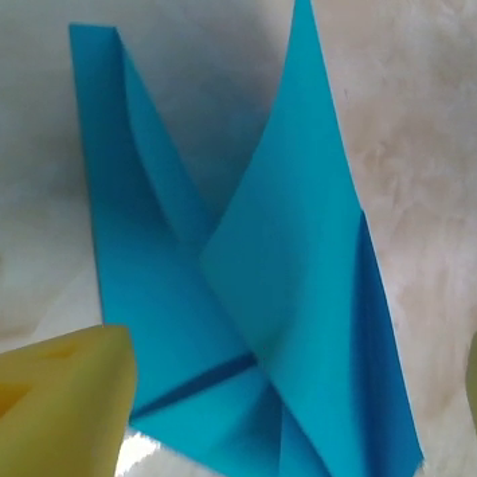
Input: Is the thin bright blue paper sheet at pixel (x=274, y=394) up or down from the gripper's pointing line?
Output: Down
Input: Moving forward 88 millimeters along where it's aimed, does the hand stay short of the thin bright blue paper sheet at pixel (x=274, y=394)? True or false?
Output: False
